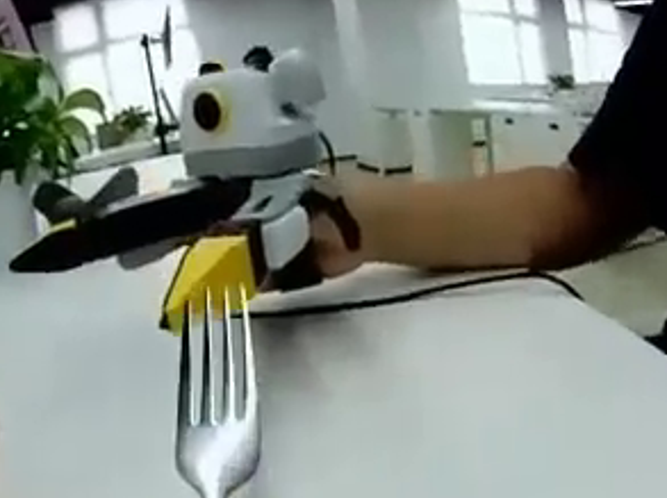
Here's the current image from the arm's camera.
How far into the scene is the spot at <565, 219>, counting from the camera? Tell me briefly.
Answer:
15 in from the camera.
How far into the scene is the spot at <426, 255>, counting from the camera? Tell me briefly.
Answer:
15 in from the camera.
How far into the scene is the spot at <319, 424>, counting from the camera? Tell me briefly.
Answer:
9 in from the camera.
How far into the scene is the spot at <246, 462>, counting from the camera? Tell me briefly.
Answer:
5 in from the camera.
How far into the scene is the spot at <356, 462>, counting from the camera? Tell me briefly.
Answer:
8 in from the camera.
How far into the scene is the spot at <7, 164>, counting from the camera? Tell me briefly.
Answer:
20 in from the camera.
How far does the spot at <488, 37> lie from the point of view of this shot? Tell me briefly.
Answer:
Approximately 178 in.
